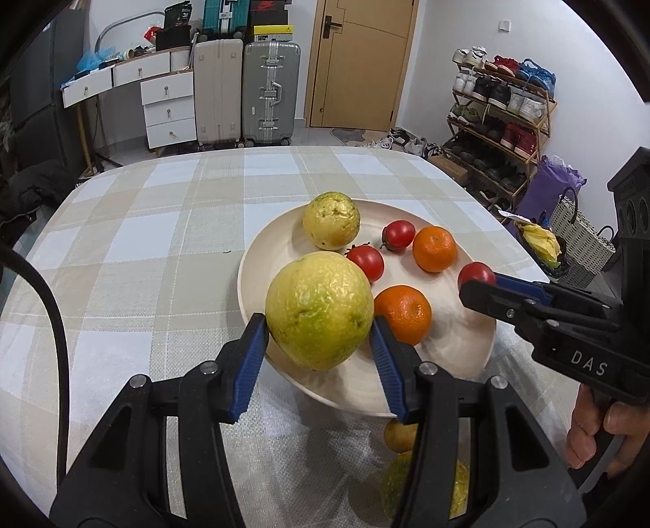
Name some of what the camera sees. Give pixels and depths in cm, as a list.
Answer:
- large yellow-green guava [320,309]: 9.7 cm
- desk [163,228]: 22.3 cm

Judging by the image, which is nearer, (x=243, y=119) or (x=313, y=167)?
(x=313, y=167)

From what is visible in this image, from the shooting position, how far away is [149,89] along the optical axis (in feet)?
3.233

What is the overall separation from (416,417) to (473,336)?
130 millimetres

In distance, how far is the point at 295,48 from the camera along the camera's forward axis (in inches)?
44.10

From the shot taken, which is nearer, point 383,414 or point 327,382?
point 383,414

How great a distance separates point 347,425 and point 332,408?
0.55 inches

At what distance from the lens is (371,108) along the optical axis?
2.060 m

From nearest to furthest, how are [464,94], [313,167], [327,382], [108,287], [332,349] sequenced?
[332,349], [327,382], [108,287], [313,167], [464,94]

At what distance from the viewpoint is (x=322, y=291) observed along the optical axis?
0.100m

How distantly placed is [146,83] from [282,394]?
170.4 cm

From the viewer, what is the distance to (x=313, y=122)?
79.07 inches

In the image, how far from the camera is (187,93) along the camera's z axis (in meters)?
1.121

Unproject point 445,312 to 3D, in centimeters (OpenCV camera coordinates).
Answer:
(10.4, 4.8, 18.3)

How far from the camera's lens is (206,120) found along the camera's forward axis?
1.300 metres

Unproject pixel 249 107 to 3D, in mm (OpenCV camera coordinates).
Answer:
(-433, -926, 1330)

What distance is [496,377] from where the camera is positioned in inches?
2.50

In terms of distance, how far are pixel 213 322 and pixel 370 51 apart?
2.412 m
